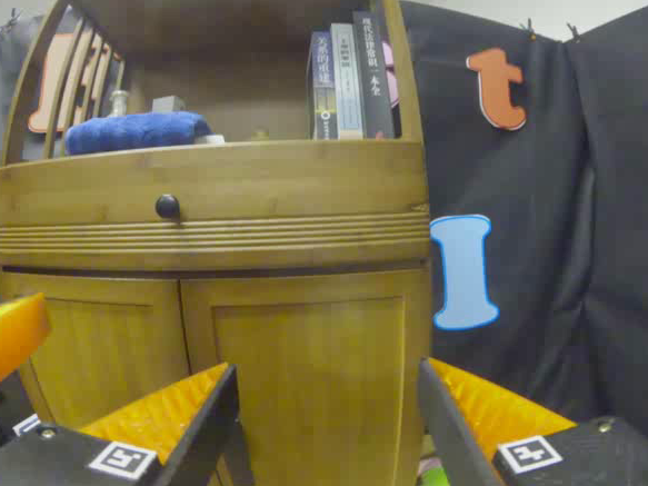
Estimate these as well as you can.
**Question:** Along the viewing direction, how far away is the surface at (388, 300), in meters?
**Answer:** 0.385 meters

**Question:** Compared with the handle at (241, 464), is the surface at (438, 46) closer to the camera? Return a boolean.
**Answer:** false

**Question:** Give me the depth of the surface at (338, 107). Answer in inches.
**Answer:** 20.3 inches

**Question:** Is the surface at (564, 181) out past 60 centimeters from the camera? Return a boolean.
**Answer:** true

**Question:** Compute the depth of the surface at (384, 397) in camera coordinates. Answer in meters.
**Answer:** 0.388 meters

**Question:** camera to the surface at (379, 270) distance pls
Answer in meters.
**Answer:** 0.384 meters

